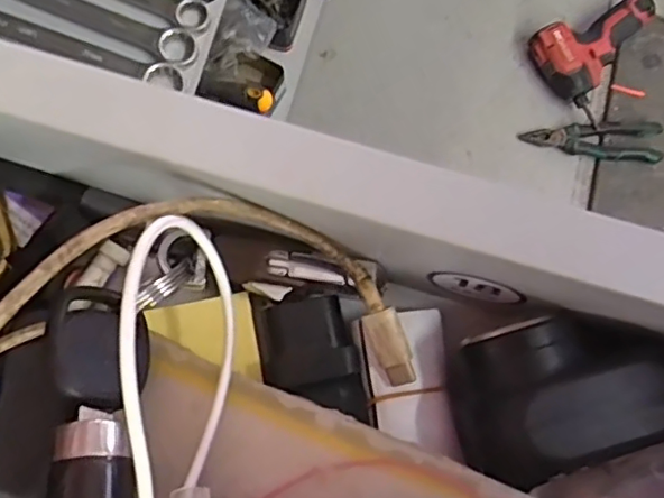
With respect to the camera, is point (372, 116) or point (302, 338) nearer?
point (302, 338)

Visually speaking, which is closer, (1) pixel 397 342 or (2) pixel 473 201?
(2) pixel 473 201

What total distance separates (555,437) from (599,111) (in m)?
0.948

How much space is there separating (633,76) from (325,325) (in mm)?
1001

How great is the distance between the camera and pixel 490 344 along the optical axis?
0.586 ft

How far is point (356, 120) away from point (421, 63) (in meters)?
0.129

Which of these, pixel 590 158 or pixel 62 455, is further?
pixel 590 158

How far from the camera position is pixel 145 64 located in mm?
462

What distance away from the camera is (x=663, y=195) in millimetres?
939

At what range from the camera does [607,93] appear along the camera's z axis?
1019mm

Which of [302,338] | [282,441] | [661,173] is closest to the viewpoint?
[282,441]

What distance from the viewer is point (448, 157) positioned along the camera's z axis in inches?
39.31

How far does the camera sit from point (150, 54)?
463 millimetres

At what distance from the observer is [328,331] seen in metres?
0.195

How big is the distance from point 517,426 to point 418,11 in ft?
3.132

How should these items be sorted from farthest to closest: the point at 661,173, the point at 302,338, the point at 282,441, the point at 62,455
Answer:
1. the point at 661,173
2. the point at 302,338
3. the point at 282,441
4. the point at 62,455

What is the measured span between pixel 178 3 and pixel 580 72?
715mm

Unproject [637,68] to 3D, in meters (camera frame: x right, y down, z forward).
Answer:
(0.482, -0.283, 1.029)

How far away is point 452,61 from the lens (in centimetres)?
99.1

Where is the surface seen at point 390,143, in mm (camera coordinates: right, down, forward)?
(90, -161, 1001)

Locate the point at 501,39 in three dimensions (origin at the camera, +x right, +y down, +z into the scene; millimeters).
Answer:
(262, -321, 1008)

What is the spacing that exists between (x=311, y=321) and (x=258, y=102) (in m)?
0.662

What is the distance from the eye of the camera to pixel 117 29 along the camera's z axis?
1.538 ft
